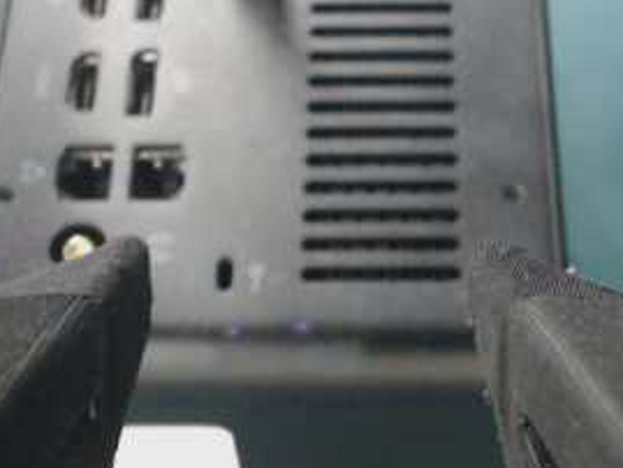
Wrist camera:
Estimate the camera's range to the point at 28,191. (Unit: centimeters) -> approx. 28.3 centimeters
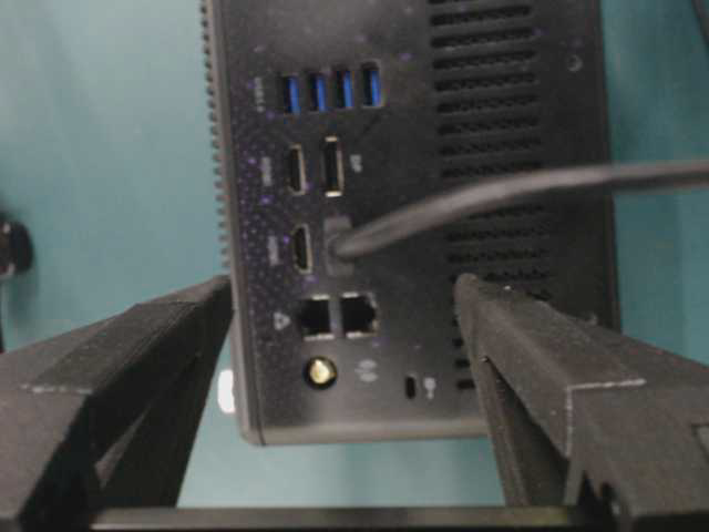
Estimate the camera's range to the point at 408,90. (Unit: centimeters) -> approx. 20.4 centimeters
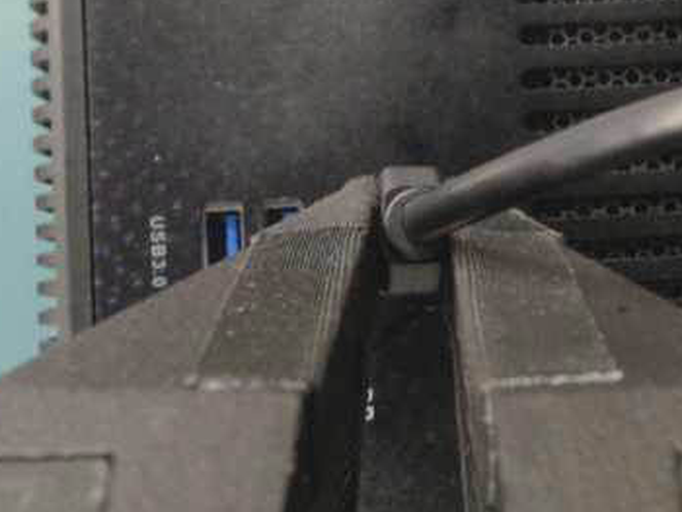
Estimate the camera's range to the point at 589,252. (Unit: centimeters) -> approx. 17.4 centimeters
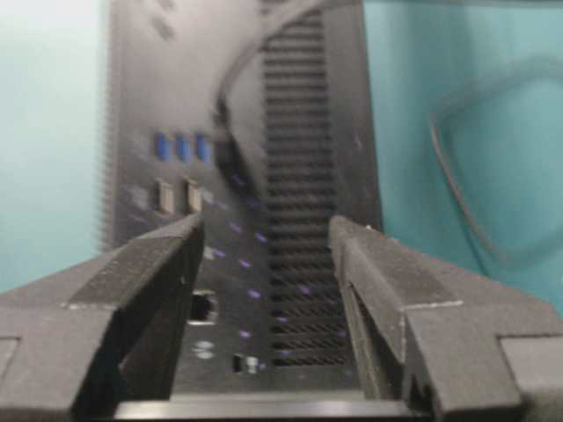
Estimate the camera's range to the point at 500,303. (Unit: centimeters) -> approx. 8.6 centimeters
